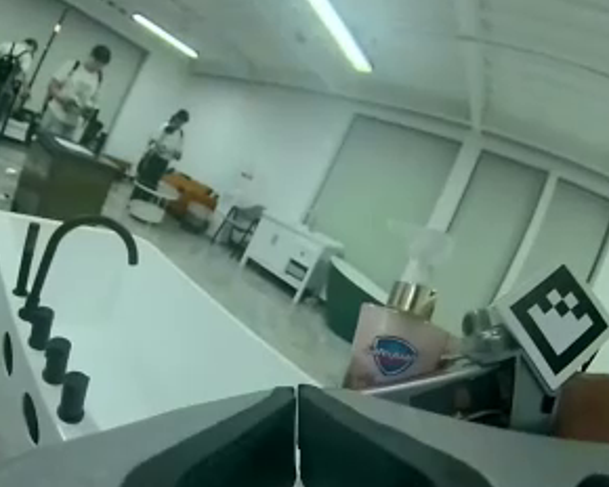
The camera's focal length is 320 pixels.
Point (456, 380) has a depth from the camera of 19.1 centimeters.
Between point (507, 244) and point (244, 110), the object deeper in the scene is point (244, 110).
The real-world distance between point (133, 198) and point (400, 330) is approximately 417.1 centimeters.
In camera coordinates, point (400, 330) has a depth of 22.4 centimeters.
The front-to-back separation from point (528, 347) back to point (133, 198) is 351.6 centimeters.
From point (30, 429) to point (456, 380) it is 76.2 centimeters.
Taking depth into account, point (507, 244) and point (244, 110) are 426.1 centimeters apart.
